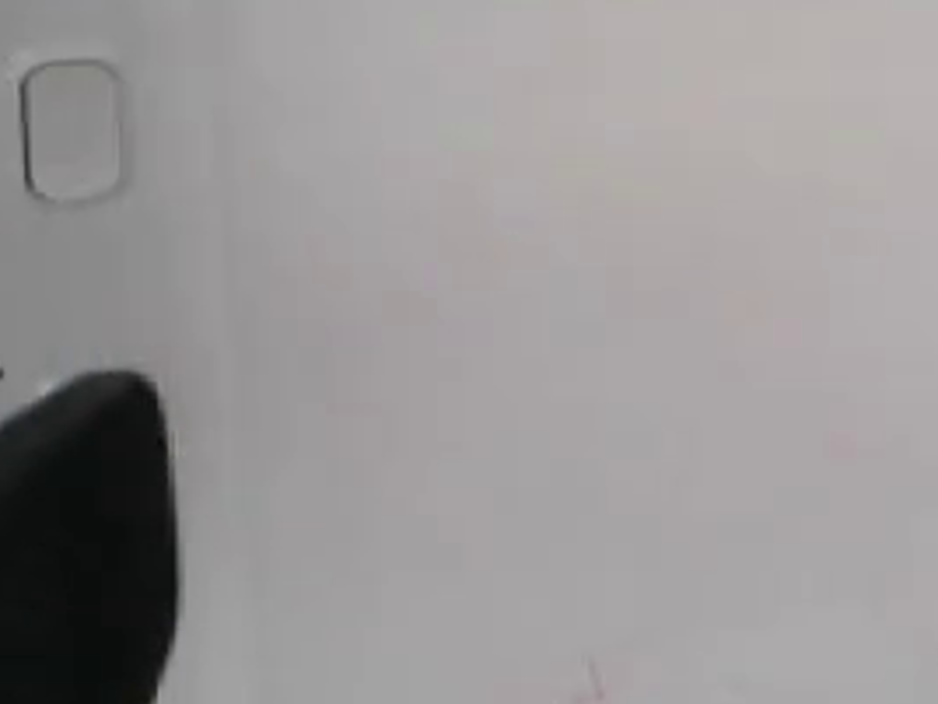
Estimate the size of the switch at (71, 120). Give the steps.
True size ≈ 1.8 cm
Endpoints: (69, 65), (76, 201)
Size in pixels = √((76 − 69)² + (201 − 65)²) = 136 px
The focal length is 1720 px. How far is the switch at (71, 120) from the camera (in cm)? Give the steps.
Distance = focal length × true size ÷ size in pixels = 1720 × 1.8 ÷ 136 = 22.8 cm
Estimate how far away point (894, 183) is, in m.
0.268
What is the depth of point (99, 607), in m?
0.093
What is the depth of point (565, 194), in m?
0.256
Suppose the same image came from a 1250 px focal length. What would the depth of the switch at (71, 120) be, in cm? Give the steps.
Distance = focal length × true size ÷ size in pixels = 1250 × 1.8 ÷ 136 = 16.5 cm
